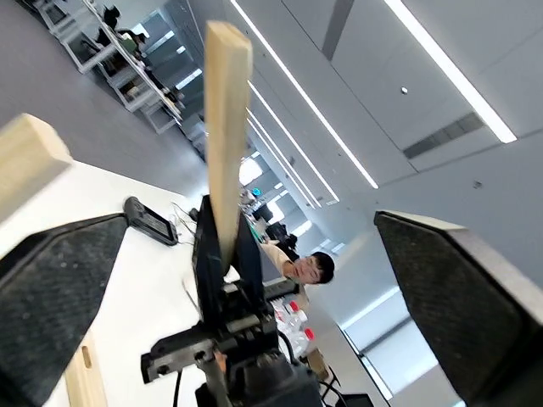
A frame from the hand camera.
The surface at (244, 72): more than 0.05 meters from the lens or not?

yes

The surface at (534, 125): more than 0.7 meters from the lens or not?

yes

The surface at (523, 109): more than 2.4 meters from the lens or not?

no

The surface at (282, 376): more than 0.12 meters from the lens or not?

yes

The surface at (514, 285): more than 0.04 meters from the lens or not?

yes

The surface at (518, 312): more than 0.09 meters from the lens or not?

no

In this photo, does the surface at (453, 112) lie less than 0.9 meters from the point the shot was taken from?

no

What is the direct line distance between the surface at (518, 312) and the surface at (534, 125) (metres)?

2.337

